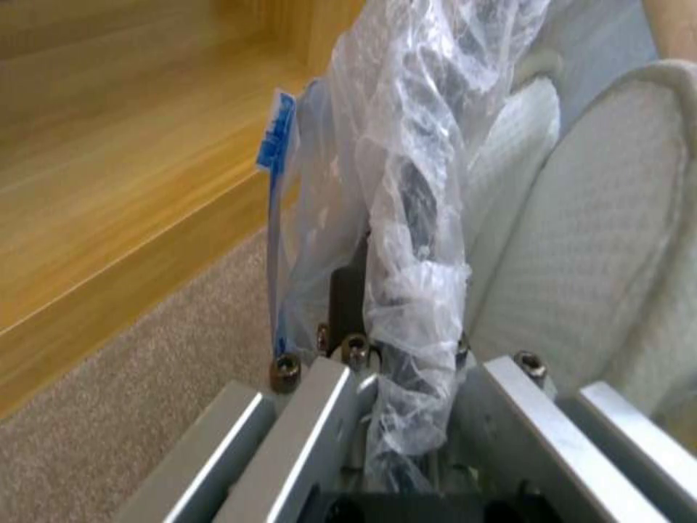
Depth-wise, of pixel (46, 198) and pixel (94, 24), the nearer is pixel (46, 198).
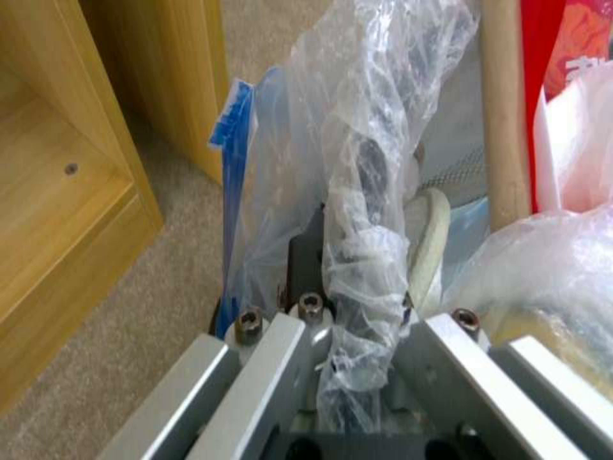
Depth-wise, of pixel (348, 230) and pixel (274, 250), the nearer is pixel (348, 230).
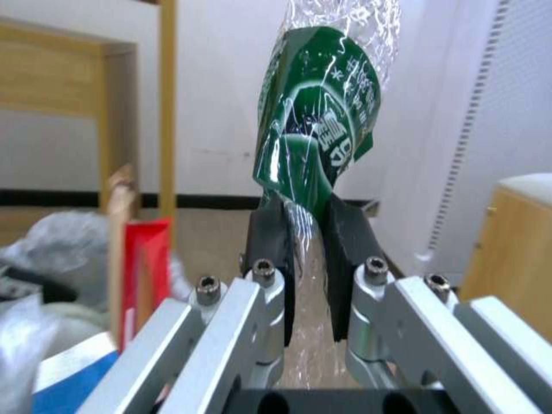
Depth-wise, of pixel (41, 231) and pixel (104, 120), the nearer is pixel (41, 231).
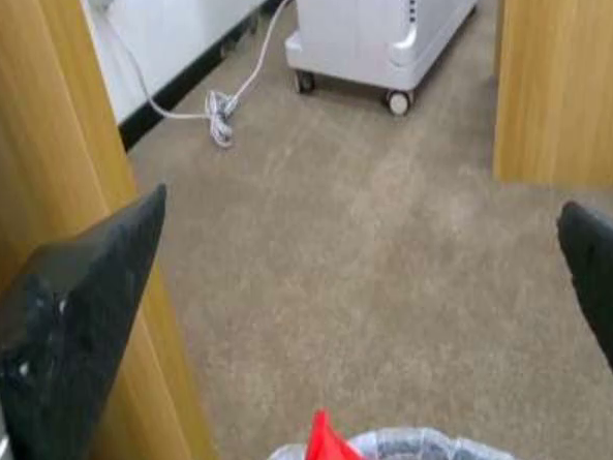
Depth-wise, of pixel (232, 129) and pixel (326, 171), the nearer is pixel (326, 171).
